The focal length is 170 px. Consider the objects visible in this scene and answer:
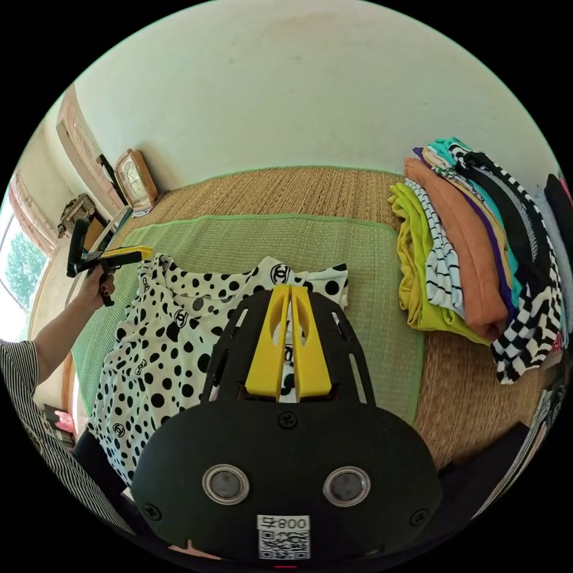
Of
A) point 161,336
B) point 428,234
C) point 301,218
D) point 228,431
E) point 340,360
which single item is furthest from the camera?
point 301,218

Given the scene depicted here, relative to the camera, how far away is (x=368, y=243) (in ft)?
0.792

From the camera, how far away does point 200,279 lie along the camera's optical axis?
27.6cm

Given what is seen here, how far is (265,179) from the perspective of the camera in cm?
40.5

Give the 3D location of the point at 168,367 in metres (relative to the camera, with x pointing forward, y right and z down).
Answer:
(0.207, -0.183, 0.119)

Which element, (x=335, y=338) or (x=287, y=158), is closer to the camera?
(x=335, y=338)

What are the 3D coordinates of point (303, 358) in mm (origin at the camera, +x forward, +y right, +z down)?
(71, 8, 29)

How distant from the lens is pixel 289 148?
1.229 feet

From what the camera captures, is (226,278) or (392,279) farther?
(226,278)

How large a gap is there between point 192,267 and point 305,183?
1.059 ft

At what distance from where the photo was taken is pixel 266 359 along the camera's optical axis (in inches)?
2.75

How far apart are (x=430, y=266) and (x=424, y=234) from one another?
2.53 inches

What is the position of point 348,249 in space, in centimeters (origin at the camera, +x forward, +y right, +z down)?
(24.4, 9.8, -6.4)

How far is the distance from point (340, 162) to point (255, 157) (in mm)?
260

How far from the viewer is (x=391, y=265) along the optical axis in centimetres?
21.1

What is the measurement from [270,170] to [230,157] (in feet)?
0.526

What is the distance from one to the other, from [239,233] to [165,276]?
0.181m

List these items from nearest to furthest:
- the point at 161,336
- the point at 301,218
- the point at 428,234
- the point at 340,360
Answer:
the point at 340,360
the point at 428,234
the point at 161,336
the point at 301,218

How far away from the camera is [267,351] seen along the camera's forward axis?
0.073 meters

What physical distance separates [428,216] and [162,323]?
0.459 m

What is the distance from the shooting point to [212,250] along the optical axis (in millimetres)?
316

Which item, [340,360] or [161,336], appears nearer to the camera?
[340,360]

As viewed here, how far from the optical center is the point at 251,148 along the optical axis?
39.7 centimetres
